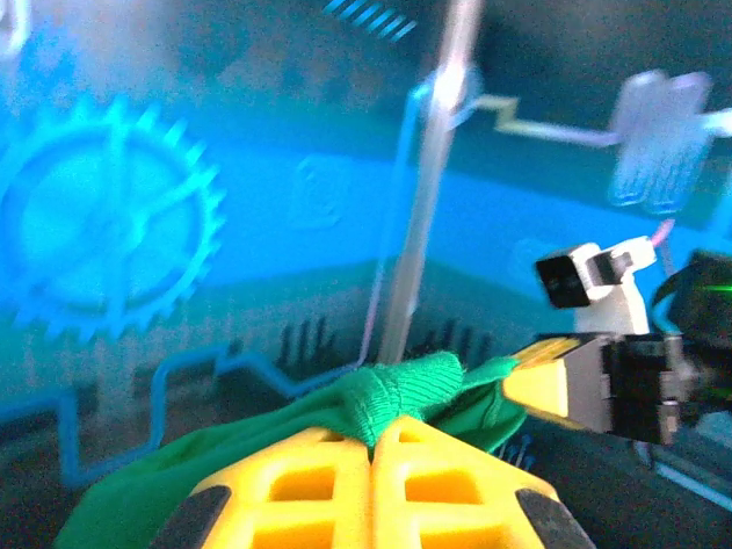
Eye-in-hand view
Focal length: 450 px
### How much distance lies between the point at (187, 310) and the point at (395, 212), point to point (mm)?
463 mm.

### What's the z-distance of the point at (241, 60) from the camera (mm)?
581 mm.

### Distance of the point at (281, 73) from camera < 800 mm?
Yes.

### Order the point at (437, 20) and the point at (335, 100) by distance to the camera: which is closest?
The point at (335, 100).

